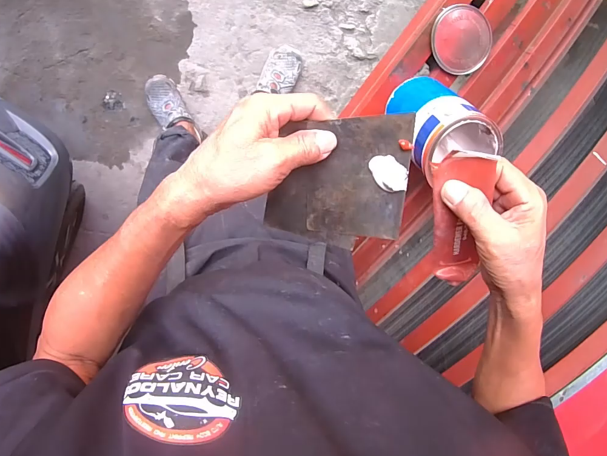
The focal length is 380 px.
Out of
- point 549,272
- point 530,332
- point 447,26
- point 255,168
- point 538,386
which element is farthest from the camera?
point 549,272

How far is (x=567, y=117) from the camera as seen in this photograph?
2.275 ft

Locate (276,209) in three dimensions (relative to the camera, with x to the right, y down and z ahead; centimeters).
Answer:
(-2.3, -1.6, 33.0)

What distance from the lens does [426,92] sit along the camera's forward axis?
0.66 meters

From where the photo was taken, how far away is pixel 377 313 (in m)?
1.01

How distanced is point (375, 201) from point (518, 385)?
247 mm

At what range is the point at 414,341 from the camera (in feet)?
3.00

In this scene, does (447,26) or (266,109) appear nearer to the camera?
(266,109)

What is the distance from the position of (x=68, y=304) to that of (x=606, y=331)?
89.1 centimetres

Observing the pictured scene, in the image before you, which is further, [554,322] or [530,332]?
[554,322]

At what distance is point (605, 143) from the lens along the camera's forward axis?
0.62 meters

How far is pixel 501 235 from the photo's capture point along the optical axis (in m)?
0.26

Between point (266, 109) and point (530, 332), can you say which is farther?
point (530, 332)

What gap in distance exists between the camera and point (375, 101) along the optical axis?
0.74m

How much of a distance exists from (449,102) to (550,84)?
59.1cm

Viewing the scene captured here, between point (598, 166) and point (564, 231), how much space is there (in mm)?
197

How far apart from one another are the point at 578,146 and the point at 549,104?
17.6 centimetres

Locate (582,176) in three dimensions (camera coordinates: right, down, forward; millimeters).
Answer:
(620, -114, 655)

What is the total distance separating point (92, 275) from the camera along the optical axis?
0.903ft

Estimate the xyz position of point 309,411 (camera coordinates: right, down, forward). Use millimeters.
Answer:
(5, 114, 212)

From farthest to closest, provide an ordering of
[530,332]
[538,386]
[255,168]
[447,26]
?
[447,26] → [538,386] → [530,332] → [255,168]

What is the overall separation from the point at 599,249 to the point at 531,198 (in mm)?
552

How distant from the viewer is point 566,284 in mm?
634
